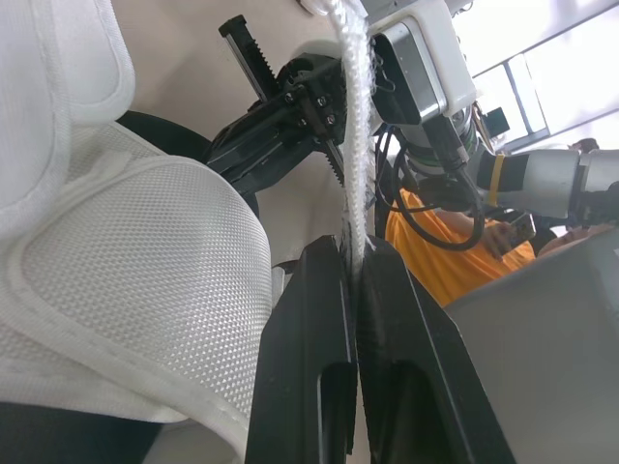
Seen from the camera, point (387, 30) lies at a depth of 0.146 m.
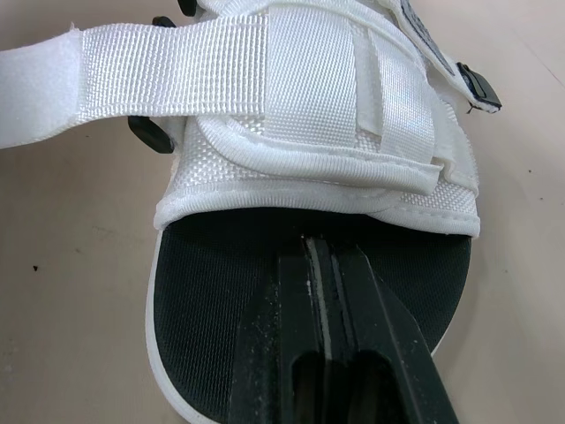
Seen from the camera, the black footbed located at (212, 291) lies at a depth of 0.089 m.
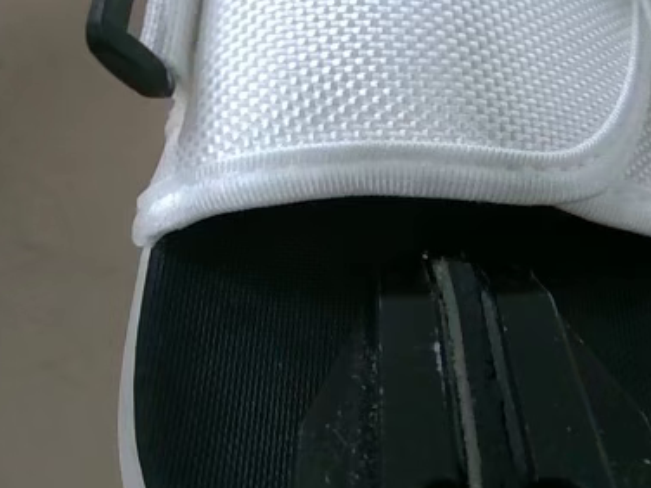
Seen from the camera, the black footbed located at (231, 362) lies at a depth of 0.099 m.
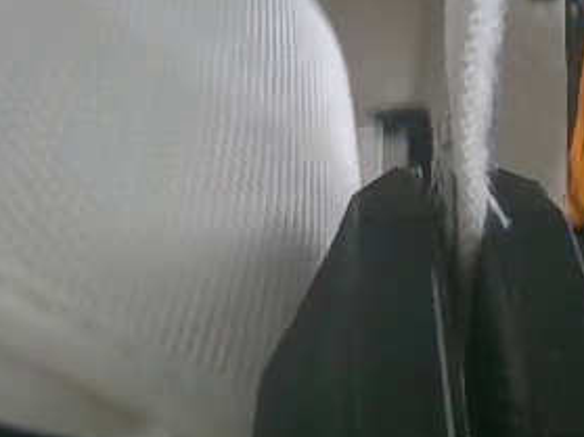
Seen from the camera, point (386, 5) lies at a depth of 0.253 m.
